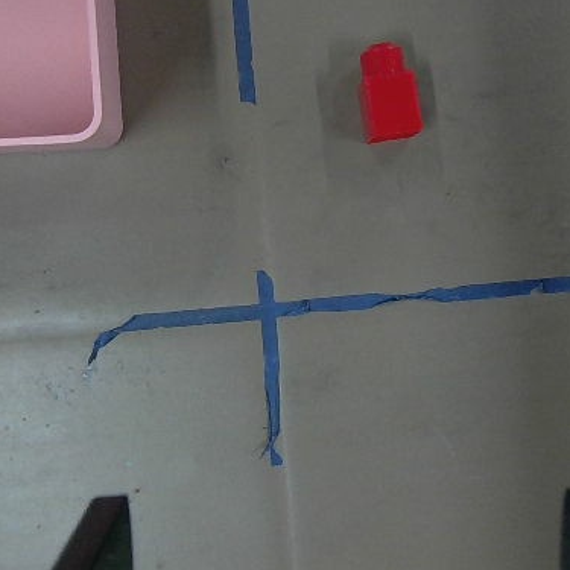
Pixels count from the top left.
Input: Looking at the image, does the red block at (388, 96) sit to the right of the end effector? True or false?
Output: true
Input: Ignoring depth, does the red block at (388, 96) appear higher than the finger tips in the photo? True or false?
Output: true
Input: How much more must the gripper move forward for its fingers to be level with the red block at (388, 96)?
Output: 11.1 inches
